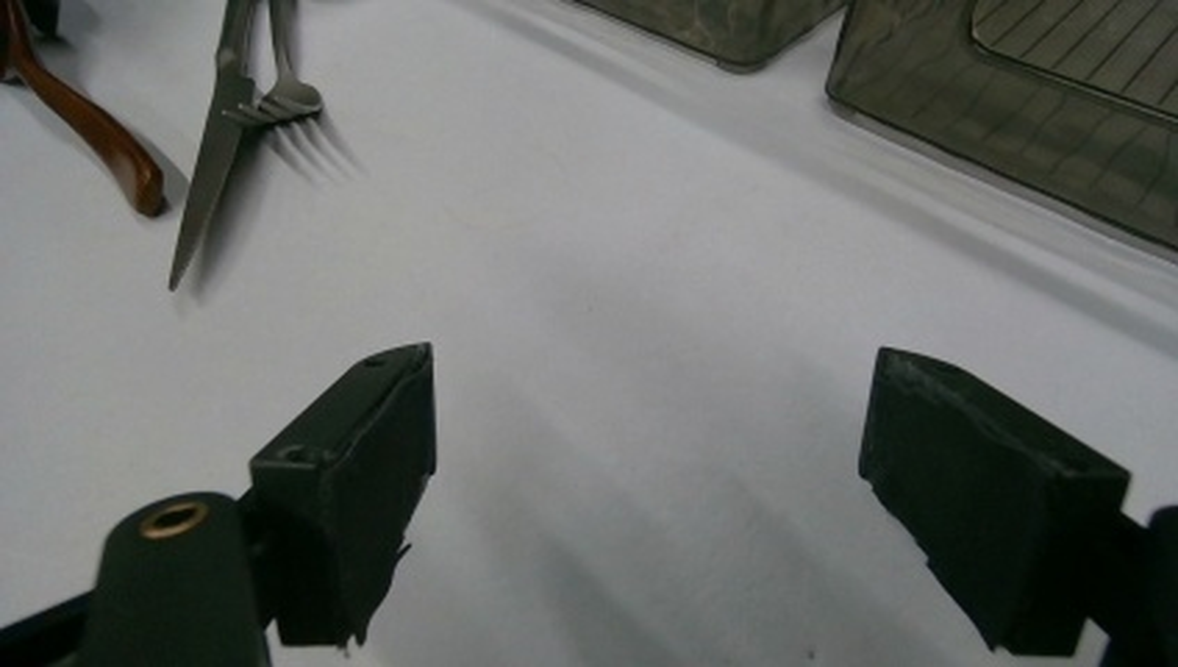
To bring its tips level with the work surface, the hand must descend 26 mm.
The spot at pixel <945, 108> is 16 mm above the work surface.
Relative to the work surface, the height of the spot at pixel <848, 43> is 22 mm.
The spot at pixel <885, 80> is 17 mm above the work surface.
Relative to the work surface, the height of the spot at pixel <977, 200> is 0 mm.
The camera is 121 mm above the work surface.
